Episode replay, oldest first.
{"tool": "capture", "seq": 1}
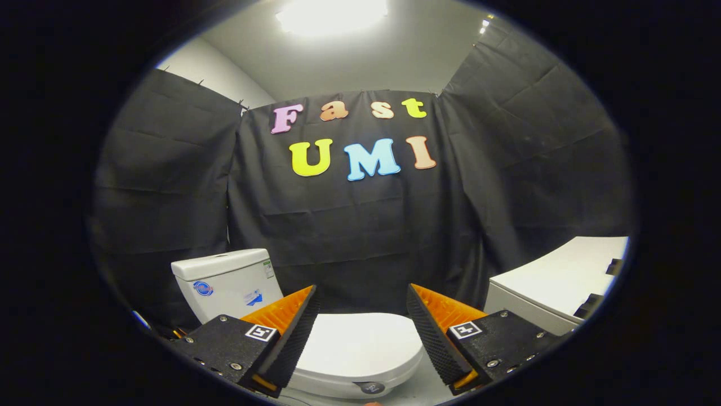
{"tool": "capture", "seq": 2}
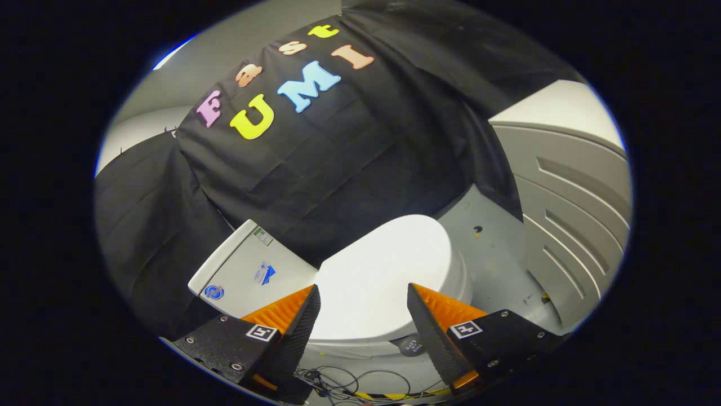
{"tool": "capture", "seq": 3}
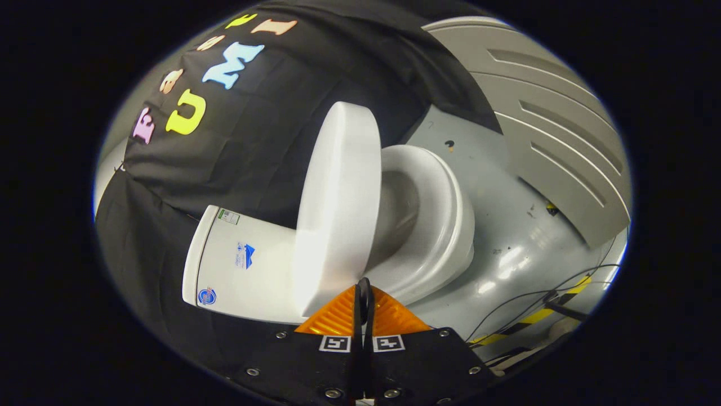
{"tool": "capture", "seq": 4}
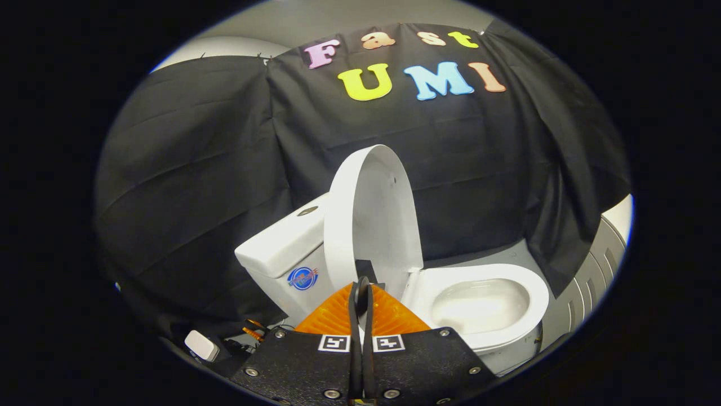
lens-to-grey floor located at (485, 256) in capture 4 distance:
3 ft
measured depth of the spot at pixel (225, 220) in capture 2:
3 ft
